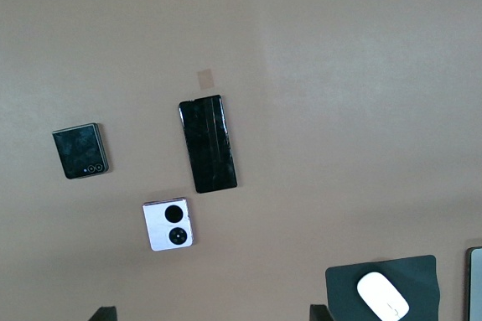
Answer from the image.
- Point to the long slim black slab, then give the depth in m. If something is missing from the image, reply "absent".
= (209, 145), 0.546 m
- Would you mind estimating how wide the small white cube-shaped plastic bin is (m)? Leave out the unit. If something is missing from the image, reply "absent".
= absent
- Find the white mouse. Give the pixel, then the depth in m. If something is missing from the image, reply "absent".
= (383, 297), 0.585 m
